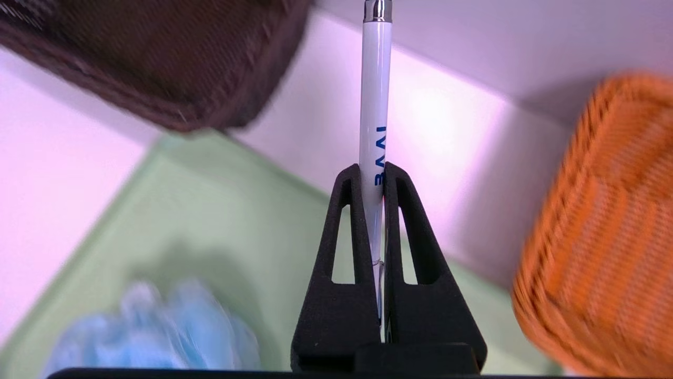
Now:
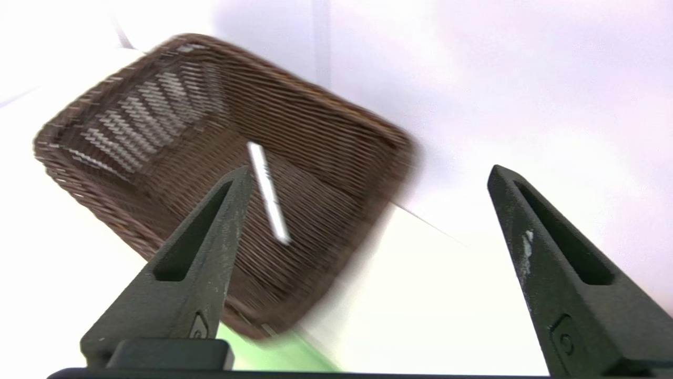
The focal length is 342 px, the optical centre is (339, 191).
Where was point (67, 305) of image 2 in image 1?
[21, 157]
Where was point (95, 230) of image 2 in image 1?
[24, 86]
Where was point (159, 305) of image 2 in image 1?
on the gripper
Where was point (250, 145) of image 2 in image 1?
out of view
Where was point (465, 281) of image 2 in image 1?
[409, 86]
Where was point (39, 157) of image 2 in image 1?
out of view
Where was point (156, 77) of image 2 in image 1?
out of view
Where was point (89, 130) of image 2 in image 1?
out of view
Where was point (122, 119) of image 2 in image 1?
out of view
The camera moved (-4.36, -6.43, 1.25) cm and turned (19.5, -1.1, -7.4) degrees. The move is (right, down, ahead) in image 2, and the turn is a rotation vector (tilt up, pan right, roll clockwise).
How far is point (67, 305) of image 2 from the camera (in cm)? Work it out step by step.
Match in image 1: (21, 157)
Lens distortion: small
Corrected for the turn = (21, 157) rotated by (-19.5, 1.1, 7.4) degrees = (31, 234)
Shift in y = 234 - 305 = -71 px
Pixels from centre = 234 - 191 = 43 px
Depth = (focal length × move down - pixels from centre × move ahead) / shift = (342 × (-6.43) - 43 × 1.25) / (-71) = (-2199.06 - 53.75) / (-71) = -2252.81 / (-71) = 31.7 cm
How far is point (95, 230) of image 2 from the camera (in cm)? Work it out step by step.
Match in image 1: (24, 86)
Lens distortion: small
Corrected for the turn = (24, 86) rotated by (-19.5, 1.1, 7.4) degrees = (62, 170)
Shift in y = 170 - 230 = -60 px
Pixels from centre = 170 - 191 = -21 px
Depth = (focal length × move down - pixels from centre × move ahead) / shift = (342 × (-6.43) - (-21) × 1.25) / (-60) = (-2199.06 - (-26.25)) / (-60) = -2172.81 / (-60) = 36.2 cm
